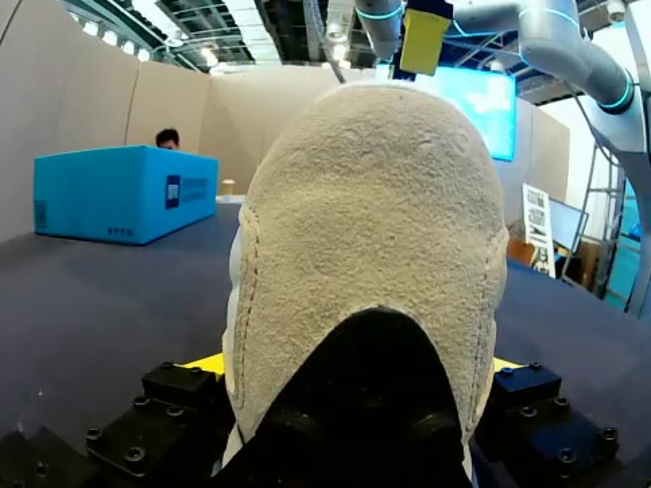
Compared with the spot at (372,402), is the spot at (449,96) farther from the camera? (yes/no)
yes
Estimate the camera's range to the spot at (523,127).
1.940 m
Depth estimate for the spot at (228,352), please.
0.063 m
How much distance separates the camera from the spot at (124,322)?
0.163 m
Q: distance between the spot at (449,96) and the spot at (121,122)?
2.576 m
